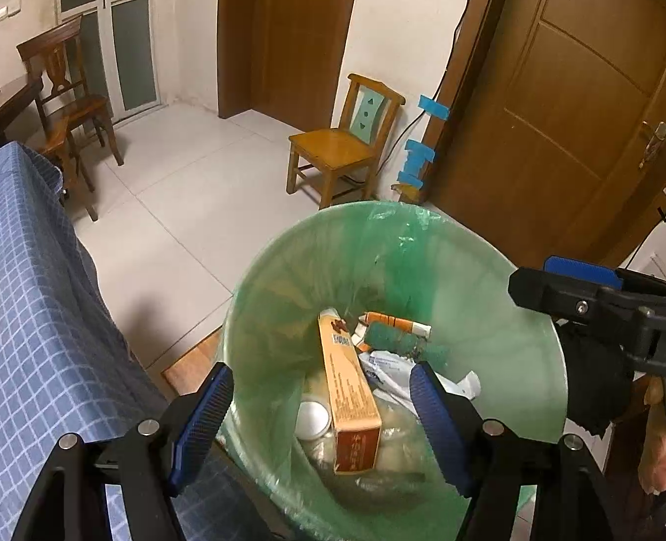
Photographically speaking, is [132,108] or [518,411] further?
[132,108]

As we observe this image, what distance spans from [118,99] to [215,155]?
1088 millimetres

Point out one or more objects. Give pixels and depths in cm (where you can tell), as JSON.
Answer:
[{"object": "slim orange-and-white tube", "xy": [396, 321], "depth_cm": 29.3}, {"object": "white tiled floor", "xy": [183, 197], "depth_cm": 118.3}, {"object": "white round cap", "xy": [312, 420]}, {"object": "dark wooden chair", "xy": [78, 111]}, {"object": "orange rectangular cardboard box", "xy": [349, 394], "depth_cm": 18.6}, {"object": "green back panel", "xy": [368, 117], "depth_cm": 102.9}]

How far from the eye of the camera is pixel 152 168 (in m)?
1.288

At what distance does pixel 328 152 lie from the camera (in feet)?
3.394

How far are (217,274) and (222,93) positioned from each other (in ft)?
4.134

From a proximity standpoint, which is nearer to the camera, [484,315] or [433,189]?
[484,315]

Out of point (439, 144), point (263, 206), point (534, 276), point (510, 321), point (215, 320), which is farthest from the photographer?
point (263, 206)

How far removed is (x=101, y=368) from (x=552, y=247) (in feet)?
4.725

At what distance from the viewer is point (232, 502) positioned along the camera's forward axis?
0.429ft

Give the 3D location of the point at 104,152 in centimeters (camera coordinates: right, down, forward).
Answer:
(-136.4, -73.7, 134.3)

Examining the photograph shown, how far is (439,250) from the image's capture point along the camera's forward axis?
240 millimetres

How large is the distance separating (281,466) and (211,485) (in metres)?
0.053

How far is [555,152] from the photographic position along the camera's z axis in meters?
0.848

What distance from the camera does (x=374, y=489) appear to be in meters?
0.163

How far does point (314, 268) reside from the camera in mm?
232

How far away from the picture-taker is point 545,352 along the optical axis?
7.31 inches

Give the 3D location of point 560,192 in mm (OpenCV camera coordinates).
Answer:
(892, -316, 917)
